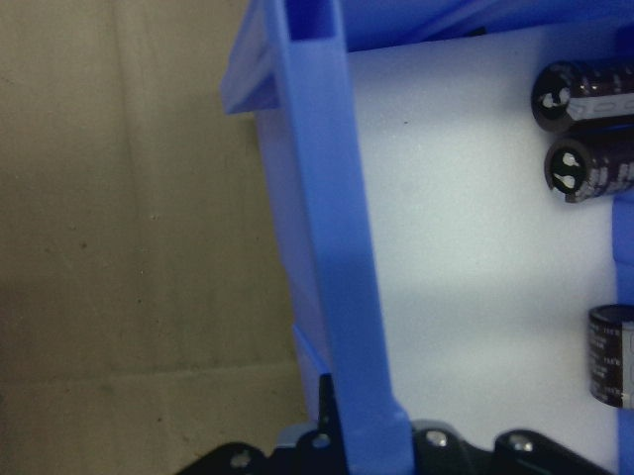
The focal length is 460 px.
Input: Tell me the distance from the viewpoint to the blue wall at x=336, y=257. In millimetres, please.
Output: 91
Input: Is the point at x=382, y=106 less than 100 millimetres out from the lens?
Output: no
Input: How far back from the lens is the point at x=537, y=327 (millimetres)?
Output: 264
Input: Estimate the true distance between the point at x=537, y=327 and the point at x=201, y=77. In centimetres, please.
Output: 23.0
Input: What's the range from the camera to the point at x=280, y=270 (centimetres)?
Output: 25.4
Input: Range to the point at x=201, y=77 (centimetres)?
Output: 23.0
